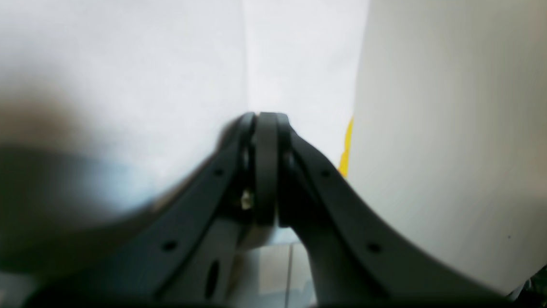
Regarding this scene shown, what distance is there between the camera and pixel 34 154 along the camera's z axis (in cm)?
8.2

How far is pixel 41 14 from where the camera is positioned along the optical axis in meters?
0.078

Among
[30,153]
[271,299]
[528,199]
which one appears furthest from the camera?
[528,199]

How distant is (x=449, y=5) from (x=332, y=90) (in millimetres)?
133

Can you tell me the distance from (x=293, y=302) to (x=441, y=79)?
19.1 cm

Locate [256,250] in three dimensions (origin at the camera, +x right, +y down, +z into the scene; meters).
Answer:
(-0.008, 0.047, 0.129)

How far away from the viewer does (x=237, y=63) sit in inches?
4.45

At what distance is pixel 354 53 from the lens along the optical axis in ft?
0.488

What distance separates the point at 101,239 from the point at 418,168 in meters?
0.202

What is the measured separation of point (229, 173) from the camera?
3.20 inches

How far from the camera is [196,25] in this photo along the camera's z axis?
102 millimetres

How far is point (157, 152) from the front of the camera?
0.101m

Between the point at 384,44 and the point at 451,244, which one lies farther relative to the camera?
the point at 451,244

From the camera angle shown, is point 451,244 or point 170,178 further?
point 451,244

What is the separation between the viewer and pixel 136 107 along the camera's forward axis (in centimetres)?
9.5

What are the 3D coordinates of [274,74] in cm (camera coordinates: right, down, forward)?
(0.0, -3.7, 12.3)

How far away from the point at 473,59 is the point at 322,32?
17.1cm

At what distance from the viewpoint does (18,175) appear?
0.263 feet

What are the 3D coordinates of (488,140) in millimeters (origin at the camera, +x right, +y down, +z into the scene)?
(214, -14, 263)

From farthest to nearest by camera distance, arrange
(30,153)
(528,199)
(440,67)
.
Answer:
(528,199), (440,67), (30,153)

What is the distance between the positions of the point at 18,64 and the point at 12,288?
0.071m

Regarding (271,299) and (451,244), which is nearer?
(271,299)
